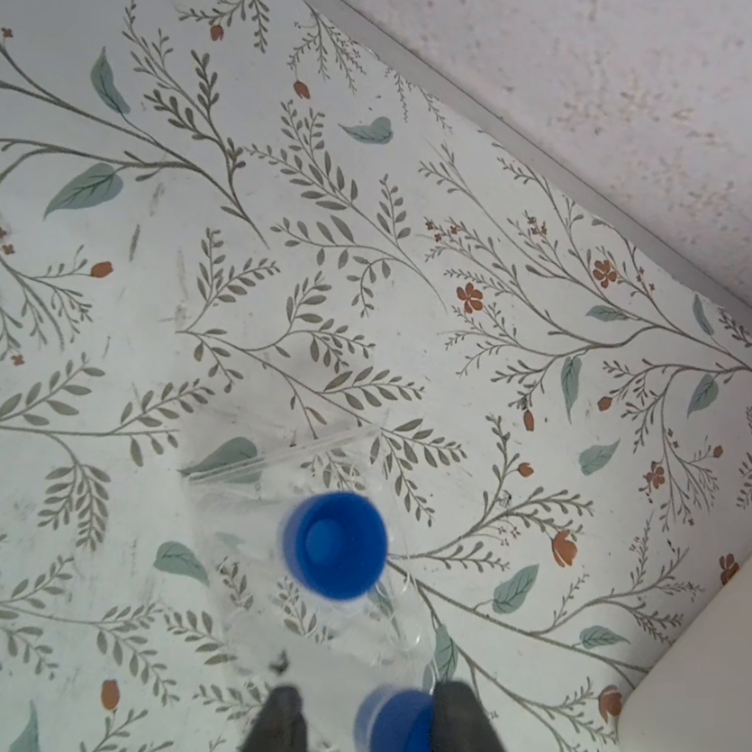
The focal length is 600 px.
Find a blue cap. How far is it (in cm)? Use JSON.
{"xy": [332, 534], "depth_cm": 9.6}
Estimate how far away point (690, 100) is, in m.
0.311
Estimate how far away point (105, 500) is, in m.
0.231
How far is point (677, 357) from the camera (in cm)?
35.8
